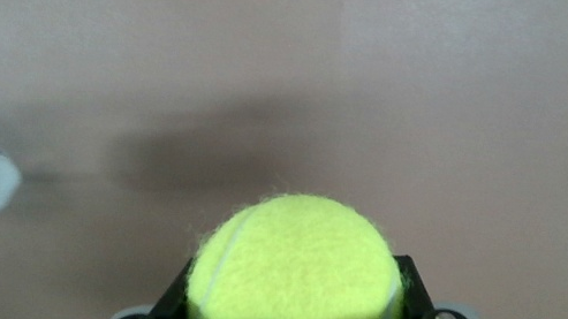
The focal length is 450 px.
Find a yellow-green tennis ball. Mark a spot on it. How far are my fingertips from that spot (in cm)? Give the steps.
Where the fingertips would meet: pixel (300, 273), depth ≈ 16.4 cm
Yellow-green tennis ball: pixel (295, 290), depth ≈ 12.0 cm
Forward = object depth - fingertip depth = 12.0 - 16.4 = -4.4 cm
Right of the fingertips ≈ 0.2 cm
Down from the fingertips ≈ -1.1 cm
Straight-line distance = sqrt(forward^2 + right^2 + down^2) = sqrt((-4.4)^2 + 0.2^2 + (-1.1)^2) = 4.5 cm
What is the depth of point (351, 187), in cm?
56.7
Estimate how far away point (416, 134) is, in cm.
55.4
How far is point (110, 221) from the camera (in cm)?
59.1
